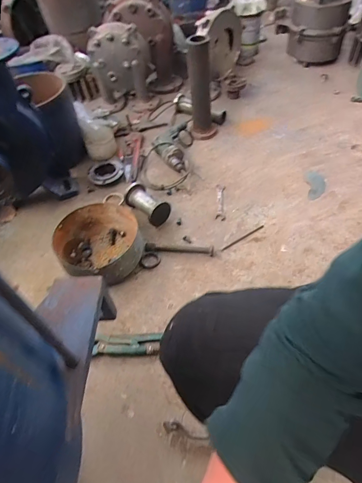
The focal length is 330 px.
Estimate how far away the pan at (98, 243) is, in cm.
100.7
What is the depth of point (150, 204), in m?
1.08
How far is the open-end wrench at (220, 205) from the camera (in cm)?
115.0
